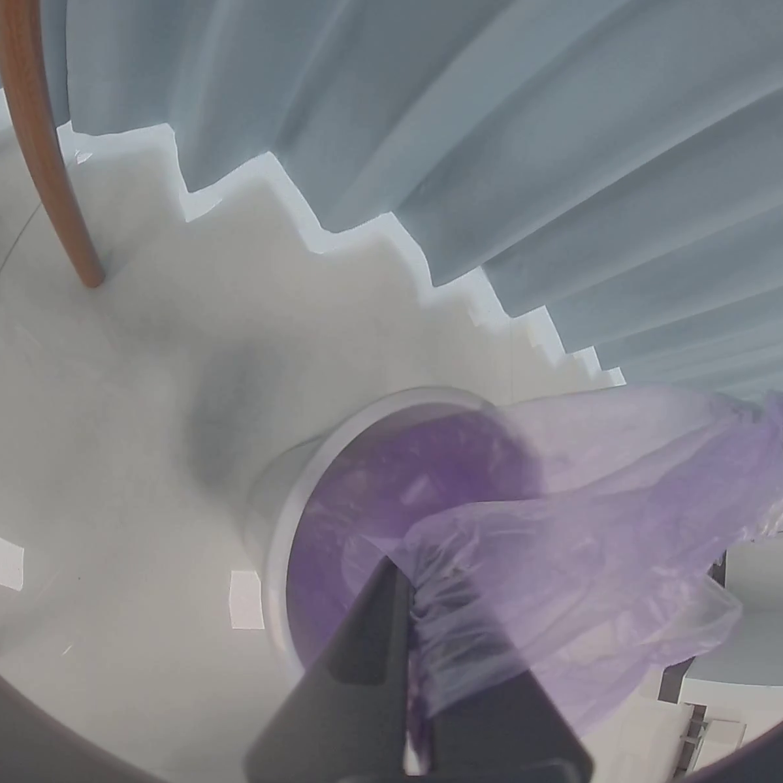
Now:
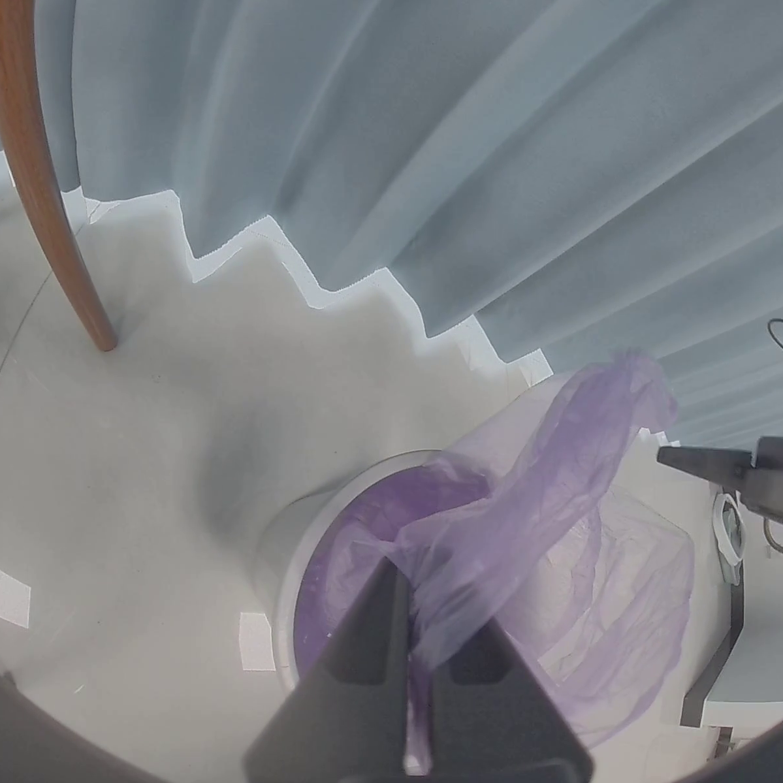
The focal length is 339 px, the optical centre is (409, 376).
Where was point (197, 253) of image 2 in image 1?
[191, 187]
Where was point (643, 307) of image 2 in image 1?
[653, 271]
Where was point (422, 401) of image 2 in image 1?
[424, 353]
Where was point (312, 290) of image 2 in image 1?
[313, 232]
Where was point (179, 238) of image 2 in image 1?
[173, 173]
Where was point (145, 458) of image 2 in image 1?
[132, 403]
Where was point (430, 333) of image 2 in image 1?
[436, 283]
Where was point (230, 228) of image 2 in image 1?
[228, 164]
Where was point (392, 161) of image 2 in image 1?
[407, 91]
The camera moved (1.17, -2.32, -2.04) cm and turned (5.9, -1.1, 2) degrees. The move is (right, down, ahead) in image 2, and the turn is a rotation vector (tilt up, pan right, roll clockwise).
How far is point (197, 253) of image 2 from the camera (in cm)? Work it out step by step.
Match in image 1: (191, 187)
Lens distortion: too large to triangulate
Estimated depth ≈ 37.9 cm
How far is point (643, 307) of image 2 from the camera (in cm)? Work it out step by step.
Match in image 1: (653, 271)
Lens distortion: too large to triangulate
Estimated depth ≈ 55.4 cm
